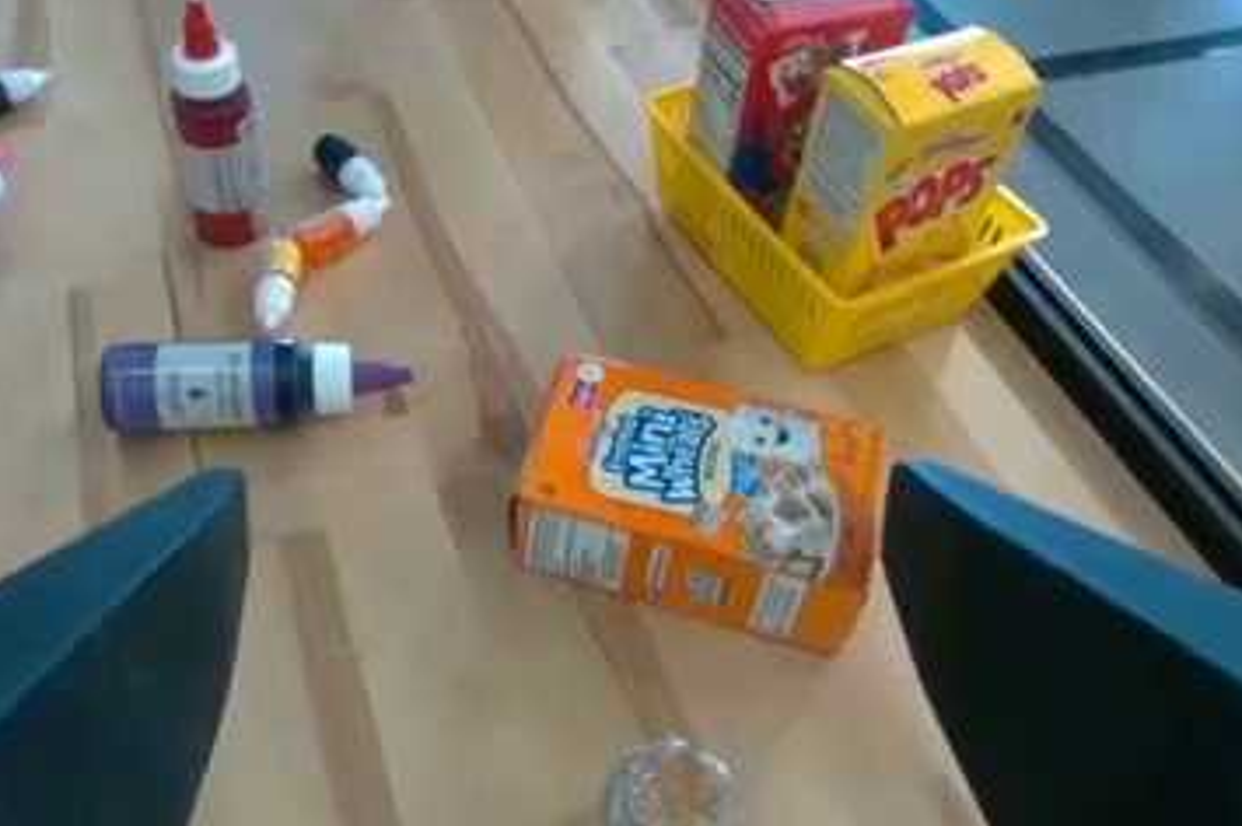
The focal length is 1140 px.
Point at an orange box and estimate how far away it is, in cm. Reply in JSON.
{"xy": [697, 495], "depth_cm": 39.1}
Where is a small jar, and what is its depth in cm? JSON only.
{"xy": [669, 817], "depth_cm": 30.2}
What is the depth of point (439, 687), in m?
0.385
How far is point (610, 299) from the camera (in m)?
0.517
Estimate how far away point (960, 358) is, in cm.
49.7
